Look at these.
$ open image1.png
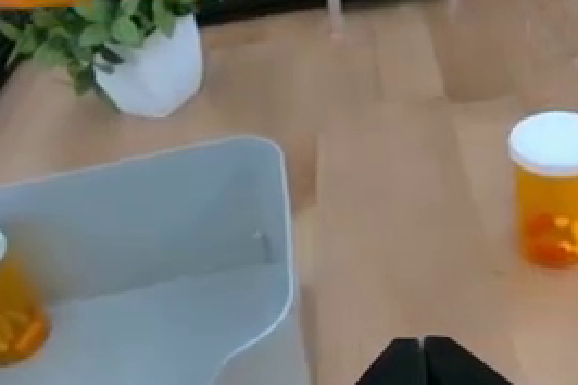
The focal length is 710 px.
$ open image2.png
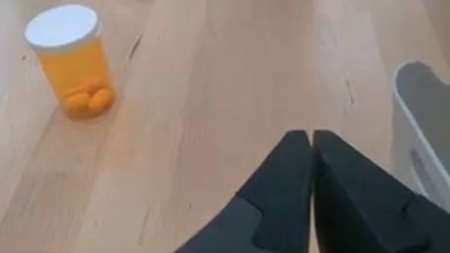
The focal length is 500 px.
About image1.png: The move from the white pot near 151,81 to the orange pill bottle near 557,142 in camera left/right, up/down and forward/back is 9.3 inches to the right, 2.7 inches down and 6.6 inches back.
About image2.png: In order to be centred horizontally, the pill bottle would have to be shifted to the right.
